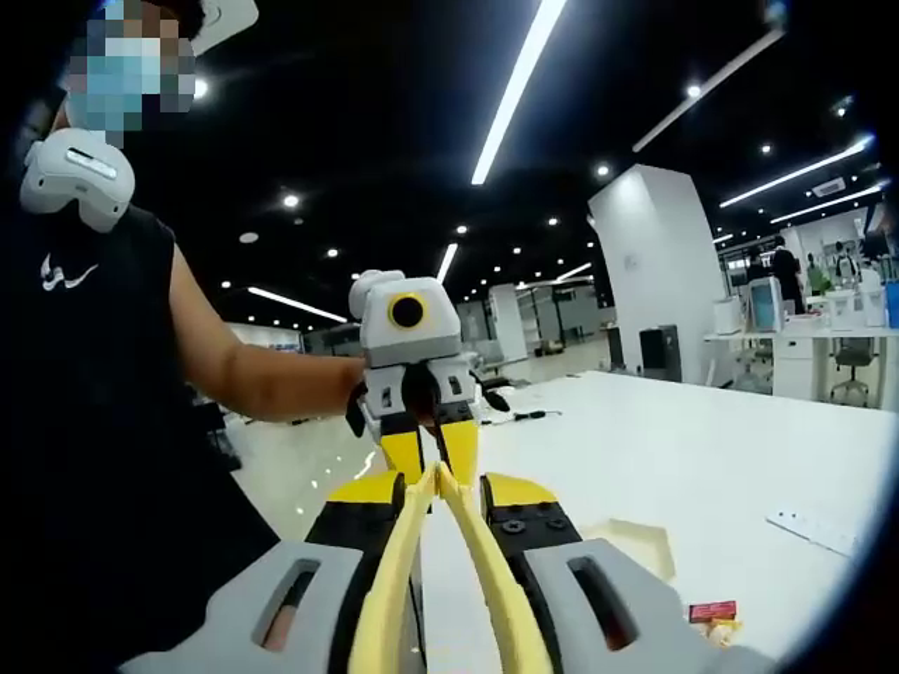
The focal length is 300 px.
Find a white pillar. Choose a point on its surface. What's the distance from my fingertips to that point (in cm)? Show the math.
Where the fingertips would meet: pixel (468, 465), depth ≈ 12.8 cm
White pillar: pixel (507, 316), depth ≈ 552.1 cm
Ahead = object depth - fingertip depth = 552.1 - 12.8 = 539.3 cm
Right of the fingertips ≈ 120.0 cm
Down from the fingertips ≈ -58.5 cm
Total distance = √(ahead² + right² + down²) = √(539.3² + 120.0² + (-58.5)²) = 555.6 cm
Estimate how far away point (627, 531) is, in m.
0.360
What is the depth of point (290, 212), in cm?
271.0
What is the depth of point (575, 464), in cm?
70.5
